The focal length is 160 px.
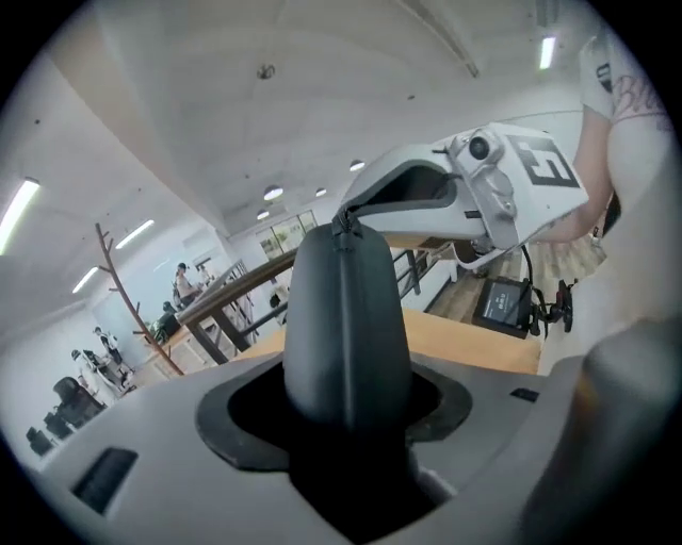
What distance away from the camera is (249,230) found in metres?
5.64

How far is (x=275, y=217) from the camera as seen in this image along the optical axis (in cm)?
572.2

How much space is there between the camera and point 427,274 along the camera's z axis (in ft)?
5.59

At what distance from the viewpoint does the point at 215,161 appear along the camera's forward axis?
2507mm

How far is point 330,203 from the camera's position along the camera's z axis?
6216 millimetres

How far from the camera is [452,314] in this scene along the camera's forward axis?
4.427ft

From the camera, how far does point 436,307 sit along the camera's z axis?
1.54 metres

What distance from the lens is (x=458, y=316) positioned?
4.217 feet
